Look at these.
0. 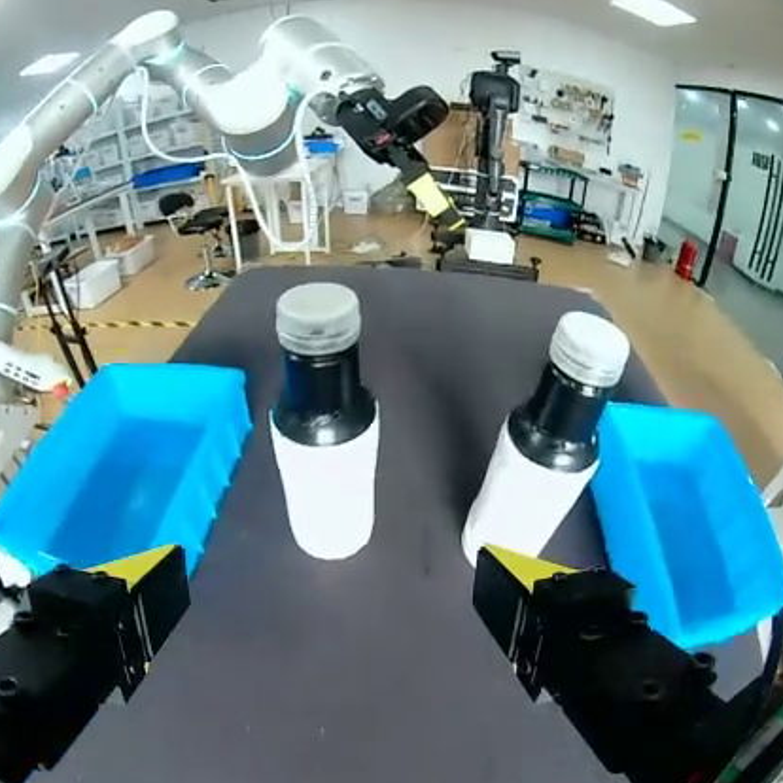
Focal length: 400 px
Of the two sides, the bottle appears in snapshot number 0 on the right.
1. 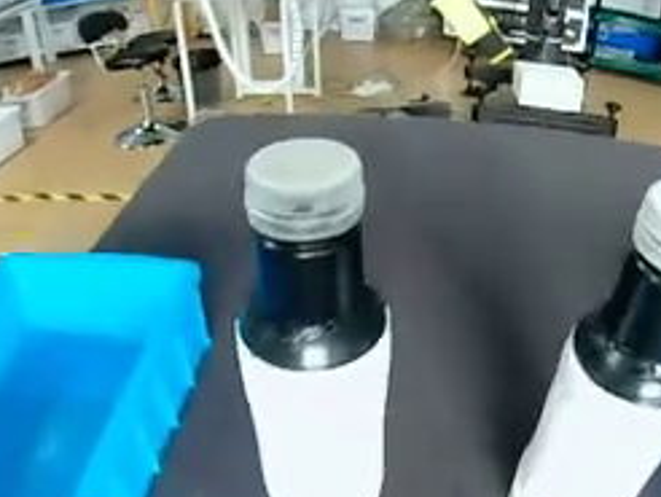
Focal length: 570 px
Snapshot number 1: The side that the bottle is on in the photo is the right.
